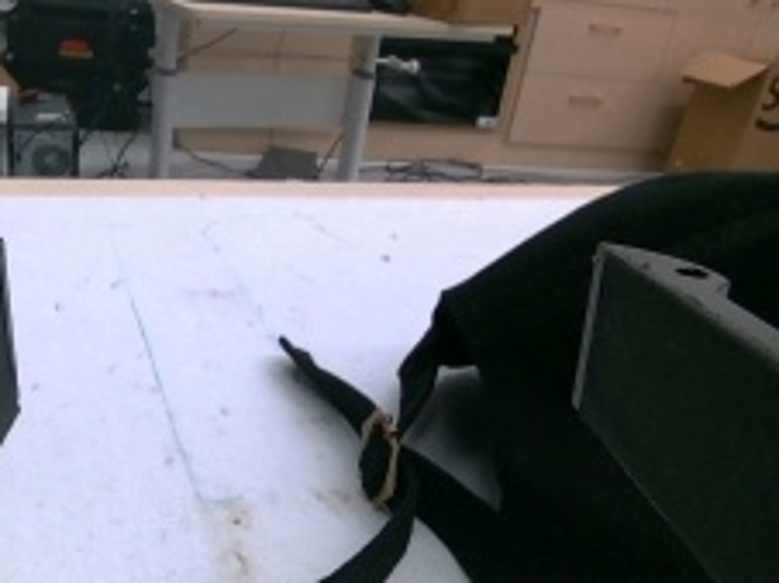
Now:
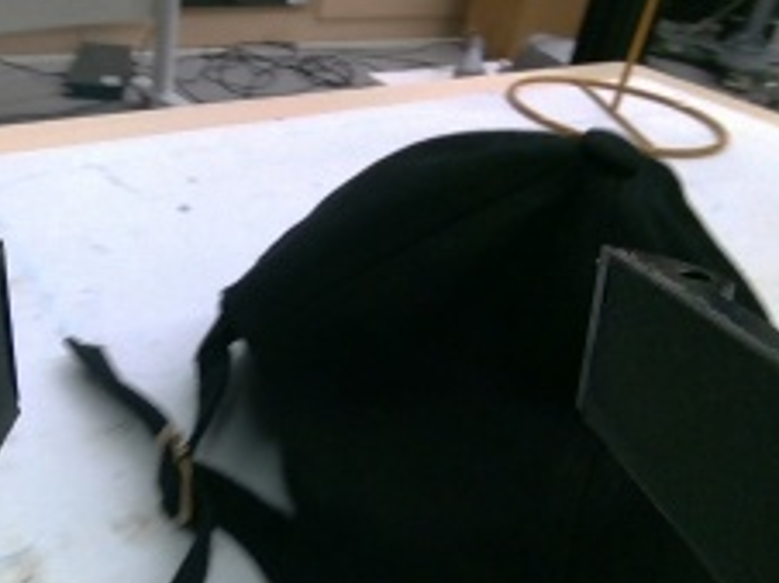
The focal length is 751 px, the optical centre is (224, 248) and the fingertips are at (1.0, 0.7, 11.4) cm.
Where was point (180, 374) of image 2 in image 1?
[382, 386]
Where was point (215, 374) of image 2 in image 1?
[420, 383]
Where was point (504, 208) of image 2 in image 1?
[740, 230]
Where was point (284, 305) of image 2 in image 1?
[506, 300]
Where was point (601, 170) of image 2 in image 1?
out of view
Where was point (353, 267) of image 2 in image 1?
[574, 275]
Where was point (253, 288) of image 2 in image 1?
[470, 291]
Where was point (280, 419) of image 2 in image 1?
[490, 418]
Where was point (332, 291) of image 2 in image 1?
[551, 296]
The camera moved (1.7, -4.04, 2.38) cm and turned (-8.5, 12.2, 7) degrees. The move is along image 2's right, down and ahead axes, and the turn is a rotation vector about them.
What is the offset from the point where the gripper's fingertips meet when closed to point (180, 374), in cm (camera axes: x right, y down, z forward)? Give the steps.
In image 1: (382, 386)
Lens distortion: small
Corrected for the turn = (382, 386) rotated by (8.5, -12.2, -7) degrees = (227, 261)
Parallax in y = 261 − 374 = -113 px
Pixels from centre = 261 − 248 = 13 px
Depth = (focal length × move down − pixels from centre × move ahead) / parallax = (751 × (-4.04) − 13 × 2.38) / (-113) = (-3034.04 − 30.94) / (-113) = -3064.98 / (-113) = 27.1 cm
Right of the camera = (x − centre x) × depth / focal length = (180 − 224) × 27.1 / 751 = -1.6 cm
Down from the camera = (y − centre y) × depth / focal length = (374 − 248) × 27.1 / 751 = 4.5 cm
From the fingertips = (right, down, depth) − fingertips = (-1.6, 4.5, 27.1) − (1.0, 0.7, 11.4) = (-2.6, 3.8, 15.7) cm
Between the fingers? no
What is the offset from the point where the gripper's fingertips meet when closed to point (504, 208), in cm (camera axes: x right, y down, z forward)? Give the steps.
In image 1: (740, 230)
Lens distortion: small
Corrected for the turn = (740, 230) rotated by (8.5, -12.2, -7) degrees = (528, 77)
Parallax in y = 77 − 208 = -131 px
Pixels from centre = 77 − 248 = -171 px
Depth = (focal length × move down − pixels from centre × move ahead) / parallax = (751 × (-4.04) − (-171) × 2.38) / (-131) = (-3034.04 − (-406.98)) / (-131) = -2627.06 / (-131) = 20.1 cm
Right of the camera = (x − centre x) × depth / focal length = (504 − 224) × 20.1 / 751 = 7.5 cm
Down from the camera = (y − centre y) × depth / focal length = (208 − 248) × 20.1 / 751 = -1.1 cm
From the fingertips = (right, down, depth) − fingertips = (7.5, -1.1, 20.1) − (1.0, 0.7, 11.4) = (6.5, -1.8, 8.7) cm
Between the fingers? no
